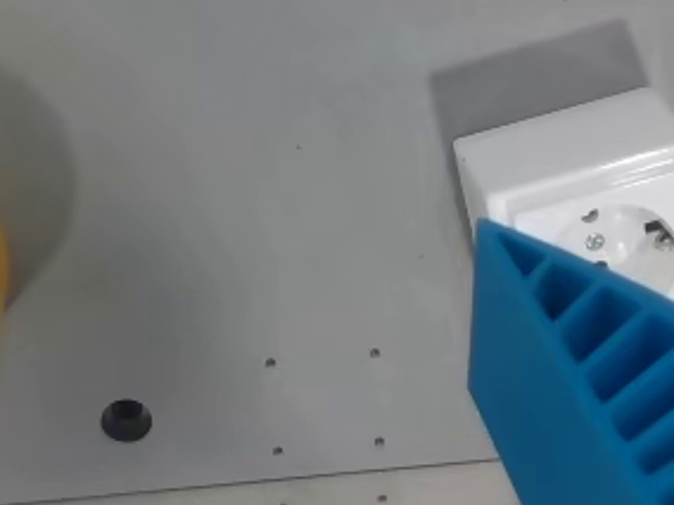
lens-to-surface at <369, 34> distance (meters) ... 0.45
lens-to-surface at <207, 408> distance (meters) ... 0.50
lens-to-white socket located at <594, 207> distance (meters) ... 0.43
